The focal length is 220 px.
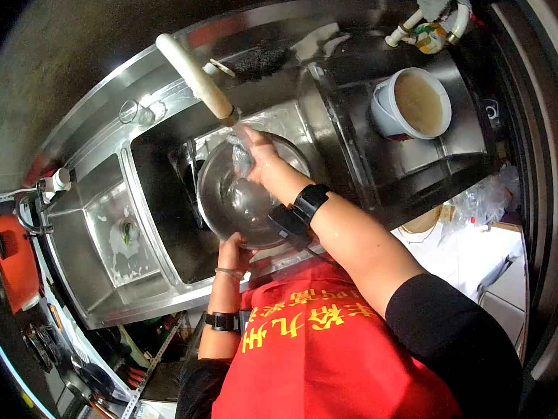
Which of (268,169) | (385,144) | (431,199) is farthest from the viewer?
(385,144)

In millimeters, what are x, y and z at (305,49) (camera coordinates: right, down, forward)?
(55, -398, 448)

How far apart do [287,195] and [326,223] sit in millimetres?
76

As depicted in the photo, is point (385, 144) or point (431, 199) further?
point (385, 144)

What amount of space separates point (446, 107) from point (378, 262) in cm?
65.2

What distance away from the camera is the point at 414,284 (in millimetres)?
210

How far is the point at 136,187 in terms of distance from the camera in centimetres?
49.2

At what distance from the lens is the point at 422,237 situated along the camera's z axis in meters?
0.986

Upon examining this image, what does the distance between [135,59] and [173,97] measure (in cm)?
15.9

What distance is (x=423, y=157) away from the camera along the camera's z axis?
0.755 meters

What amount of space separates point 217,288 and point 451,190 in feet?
2.247

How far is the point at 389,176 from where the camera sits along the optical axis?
782mm

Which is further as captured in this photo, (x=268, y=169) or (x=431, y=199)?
(x=431, y=199)

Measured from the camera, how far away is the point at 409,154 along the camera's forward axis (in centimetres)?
74.9

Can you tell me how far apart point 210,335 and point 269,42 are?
0.641 meters

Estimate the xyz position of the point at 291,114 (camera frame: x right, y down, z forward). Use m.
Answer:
(0.040, -0.330, 0.725)

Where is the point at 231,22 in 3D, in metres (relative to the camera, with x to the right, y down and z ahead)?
(-0.112, -0.382, 0.331)

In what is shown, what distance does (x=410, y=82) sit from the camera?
55.6 centimetres

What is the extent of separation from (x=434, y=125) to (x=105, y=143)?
1.029m

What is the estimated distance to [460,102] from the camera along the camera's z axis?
0.645 meters

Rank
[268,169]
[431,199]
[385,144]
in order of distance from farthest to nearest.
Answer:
[385,144] → [431,199] → [268,169]

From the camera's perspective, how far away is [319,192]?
32.2 centimetres
